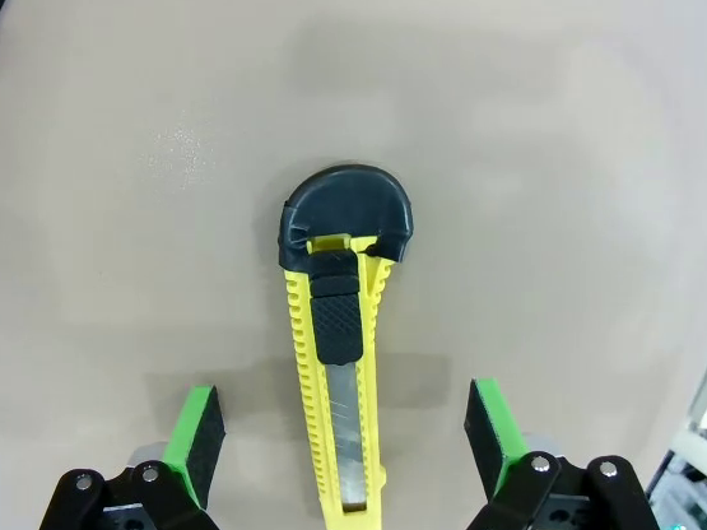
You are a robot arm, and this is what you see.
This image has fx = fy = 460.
range to the knife at (x=338, y=380): 14.3 centimetres.
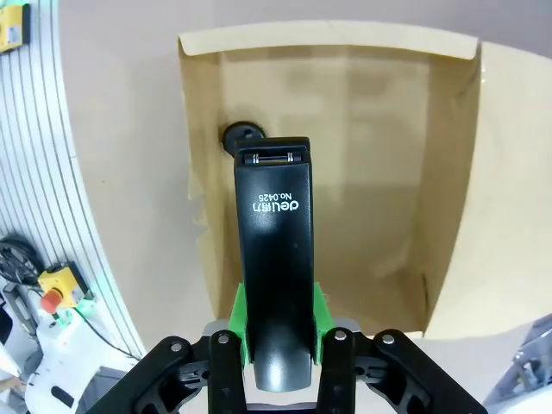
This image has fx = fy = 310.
range to the spot at pixel (x=26, y=73): 36.7 centimetres.
